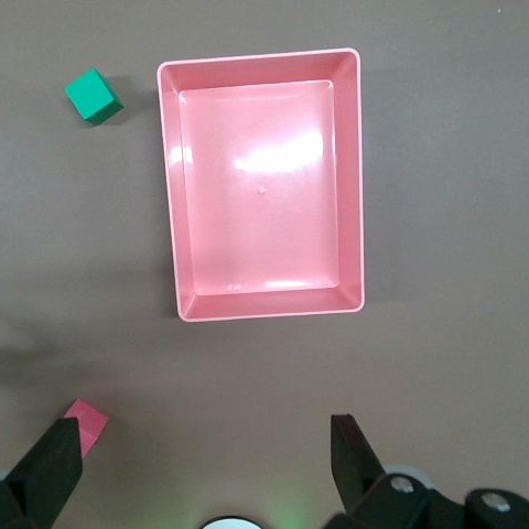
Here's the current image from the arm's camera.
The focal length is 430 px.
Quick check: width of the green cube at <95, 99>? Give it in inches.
About 2.0 in.
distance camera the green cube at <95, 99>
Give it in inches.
The camera is 22.0 in from the green cube at <95, 99>.
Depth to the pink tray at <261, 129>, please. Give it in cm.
60.4 cm or so.
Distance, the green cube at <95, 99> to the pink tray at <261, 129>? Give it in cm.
Around 22.8 cm.
